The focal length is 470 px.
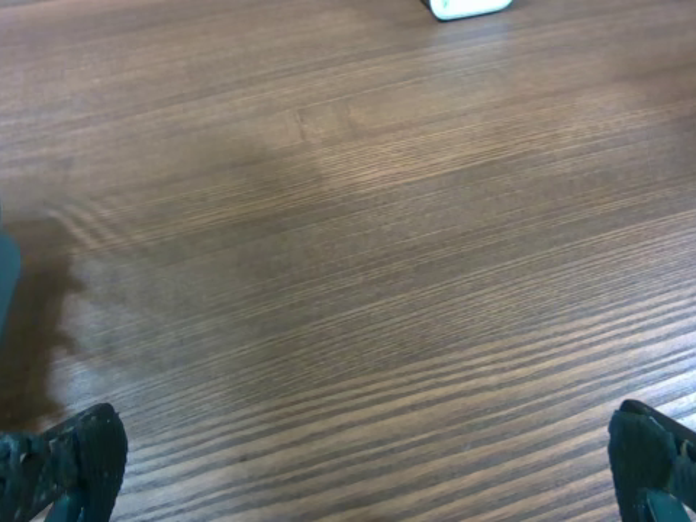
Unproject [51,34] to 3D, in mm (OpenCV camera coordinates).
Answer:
(-285, -219, 463)

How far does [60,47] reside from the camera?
0.45 meters

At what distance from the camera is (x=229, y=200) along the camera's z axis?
0.31 m

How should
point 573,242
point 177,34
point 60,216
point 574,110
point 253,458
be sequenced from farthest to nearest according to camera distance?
point 177,34 > point 574,110 > point 60,216 > point 573,242 > point 253,458

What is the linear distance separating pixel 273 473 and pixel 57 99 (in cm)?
35.6

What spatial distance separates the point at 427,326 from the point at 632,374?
0.330 ft

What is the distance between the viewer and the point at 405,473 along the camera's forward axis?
199mm

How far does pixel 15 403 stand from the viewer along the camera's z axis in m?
0.23

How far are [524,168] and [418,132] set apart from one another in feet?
0.26

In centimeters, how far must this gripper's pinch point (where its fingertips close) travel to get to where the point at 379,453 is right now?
12.1

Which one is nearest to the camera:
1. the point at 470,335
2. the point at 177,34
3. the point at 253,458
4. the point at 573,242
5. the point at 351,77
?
the point at 253,458

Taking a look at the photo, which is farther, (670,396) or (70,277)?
(70,277)

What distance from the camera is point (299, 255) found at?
0.28 m

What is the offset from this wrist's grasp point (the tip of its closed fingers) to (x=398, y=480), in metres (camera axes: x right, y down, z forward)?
(0.017, 0.059, 0.102)

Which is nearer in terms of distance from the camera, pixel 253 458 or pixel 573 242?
pixel 253 458

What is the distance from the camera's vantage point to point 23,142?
1.175 feet

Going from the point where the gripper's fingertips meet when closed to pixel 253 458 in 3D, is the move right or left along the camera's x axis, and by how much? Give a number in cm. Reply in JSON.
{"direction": "left", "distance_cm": 4.5}

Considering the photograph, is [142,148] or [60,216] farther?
[142,148]

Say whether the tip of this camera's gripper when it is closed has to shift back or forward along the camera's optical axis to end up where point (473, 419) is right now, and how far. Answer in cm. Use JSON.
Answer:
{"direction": "forward", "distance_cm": 11.5}

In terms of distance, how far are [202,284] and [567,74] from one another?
326 millimetres

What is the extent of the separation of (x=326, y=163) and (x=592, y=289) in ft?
0.60

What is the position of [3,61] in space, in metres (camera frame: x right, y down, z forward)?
(-0.310, -0.180, 0.435)

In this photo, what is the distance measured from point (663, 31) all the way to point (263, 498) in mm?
489

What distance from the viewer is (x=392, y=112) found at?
354 mm

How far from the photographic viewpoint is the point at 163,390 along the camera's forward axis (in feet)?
0.75

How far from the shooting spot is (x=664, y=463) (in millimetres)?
73

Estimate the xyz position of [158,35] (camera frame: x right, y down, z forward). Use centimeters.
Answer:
(-17.7, -21.1, 44.8)
